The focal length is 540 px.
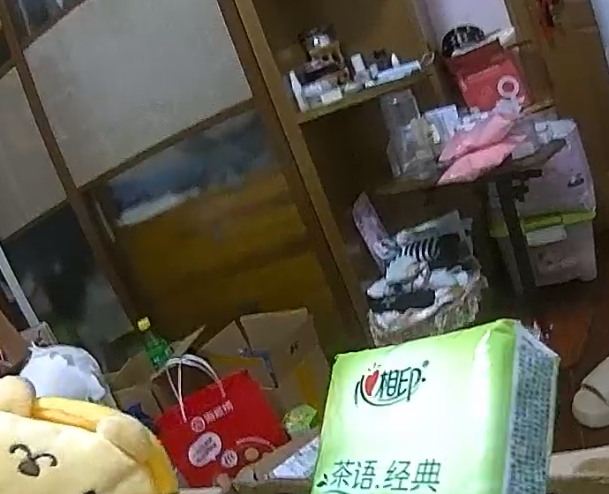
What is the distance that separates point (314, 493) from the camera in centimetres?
10.7

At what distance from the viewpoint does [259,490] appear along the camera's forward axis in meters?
0.297

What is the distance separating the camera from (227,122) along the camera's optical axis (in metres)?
1.425

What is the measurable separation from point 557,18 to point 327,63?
764 millimetres

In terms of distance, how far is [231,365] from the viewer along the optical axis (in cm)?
117.7

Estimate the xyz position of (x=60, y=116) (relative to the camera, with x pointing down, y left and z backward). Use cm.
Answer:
(-40.8, 71.9, -145.7)

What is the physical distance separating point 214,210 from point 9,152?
0.759 m

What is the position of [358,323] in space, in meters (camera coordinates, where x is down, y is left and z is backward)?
(0.197, -0.140, -1.398)

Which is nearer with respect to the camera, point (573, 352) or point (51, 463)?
point (51, 463)

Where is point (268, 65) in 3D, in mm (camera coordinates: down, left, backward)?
(-424, 96, -1226)

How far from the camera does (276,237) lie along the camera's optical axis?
145.5cm

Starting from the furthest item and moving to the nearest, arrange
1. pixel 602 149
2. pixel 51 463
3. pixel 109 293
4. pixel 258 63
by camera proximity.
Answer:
pixel 109 293, pixel 602 149, pixel 258 63, pixel 51 463

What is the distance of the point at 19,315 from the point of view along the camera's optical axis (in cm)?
178.4

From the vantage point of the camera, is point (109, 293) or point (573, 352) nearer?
point (573, 352)

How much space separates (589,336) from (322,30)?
104.6 cm

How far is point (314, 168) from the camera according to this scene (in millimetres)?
1284

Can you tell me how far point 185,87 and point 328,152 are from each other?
1.313ft

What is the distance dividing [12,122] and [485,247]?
1.504 metres

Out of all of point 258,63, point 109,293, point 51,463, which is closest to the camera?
point 51,463

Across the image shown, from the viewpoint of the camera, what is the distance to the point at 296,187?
1313mm

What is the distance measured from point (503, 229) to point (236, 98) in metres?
0.783

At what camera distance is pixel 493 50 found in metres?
1.450
